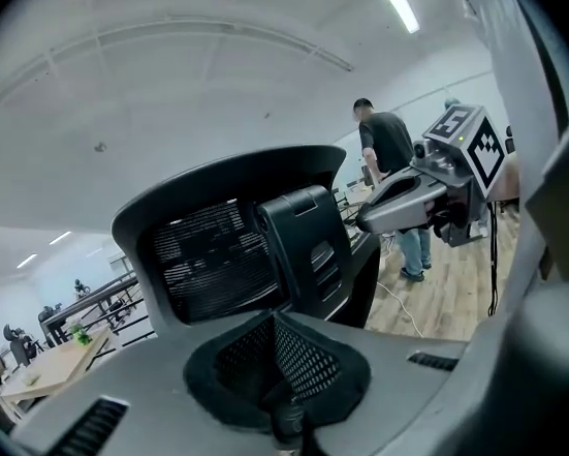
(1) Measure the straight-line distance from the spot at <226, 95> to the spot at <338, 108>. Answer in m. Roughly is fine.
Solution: About 2.5 metres.
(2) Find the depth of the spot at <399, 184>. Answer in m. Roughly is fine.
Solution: About 0.2 metres.
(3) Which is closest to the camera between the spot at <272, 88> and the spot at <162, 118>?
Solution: The spot at <162, 118>.
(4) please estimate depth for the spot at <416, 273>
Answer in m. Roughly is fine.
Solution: About 1.2 metres.
